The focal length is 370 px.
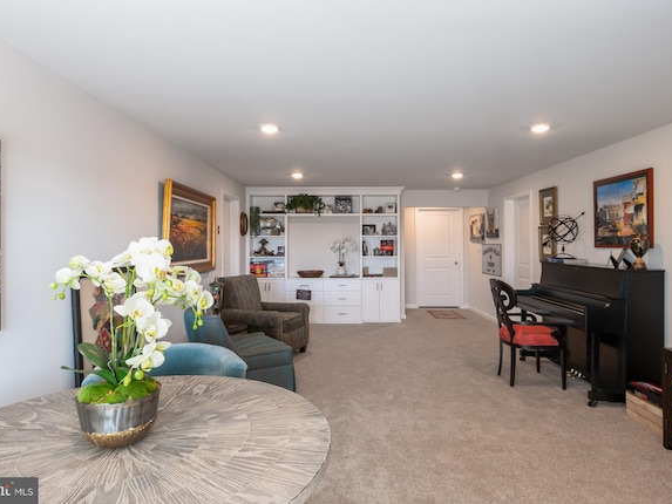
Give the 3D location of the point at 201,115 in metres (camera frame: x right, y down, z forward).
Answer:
(-0.96, -0.97, 2.64)

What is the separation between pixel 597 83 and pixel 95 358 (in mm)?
2751

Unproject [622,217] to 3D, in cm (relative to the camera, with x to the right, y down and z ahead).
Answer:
(255, -31, 334)

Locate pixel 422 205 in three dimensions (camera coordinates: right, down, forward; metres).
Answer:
(1.49, -0.80, 6.43)

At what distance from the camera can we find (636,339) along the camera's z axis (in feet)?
9.62

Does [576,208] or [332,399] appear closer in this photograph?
[332,399]

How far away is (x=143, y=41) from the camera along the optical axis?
1.67 meters

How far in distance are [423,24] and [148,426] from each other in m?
1.78

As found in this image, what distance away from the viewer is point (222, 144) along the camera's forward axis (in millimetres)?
3416

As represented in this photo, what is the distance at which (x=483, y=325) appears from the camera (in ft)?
19.3

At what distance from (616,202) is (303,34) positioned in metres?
3.26

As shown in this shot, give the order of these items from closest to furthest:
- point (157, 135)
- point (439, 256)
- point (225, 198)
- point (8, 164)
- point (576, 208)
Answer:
point (8, 164), point (157, 135), point (576, 208), point (225, 198), point (439, 256)

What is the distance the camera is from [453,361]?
4.09m

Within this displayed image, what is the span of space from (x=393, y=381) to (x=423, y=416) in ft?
2.46

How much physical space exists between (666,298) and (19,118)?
14.4ft

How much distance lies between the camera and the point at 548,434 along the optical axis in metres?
2.49

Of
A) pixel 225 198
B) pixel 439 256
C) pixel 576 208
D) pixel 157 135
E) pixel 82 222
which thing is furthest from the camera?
pixel 439 256

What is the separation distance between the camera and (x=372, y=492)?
190 centimetres

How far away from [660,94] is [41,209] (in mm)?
3615

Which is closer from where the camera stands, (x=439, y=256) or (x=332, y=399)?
(x=332, y=399)

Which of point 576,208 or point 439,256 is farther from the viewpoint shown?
point 439,256

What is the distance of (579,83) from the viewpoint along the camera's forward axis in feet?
7.07

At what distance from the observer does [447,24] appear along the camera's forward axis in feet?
5.13
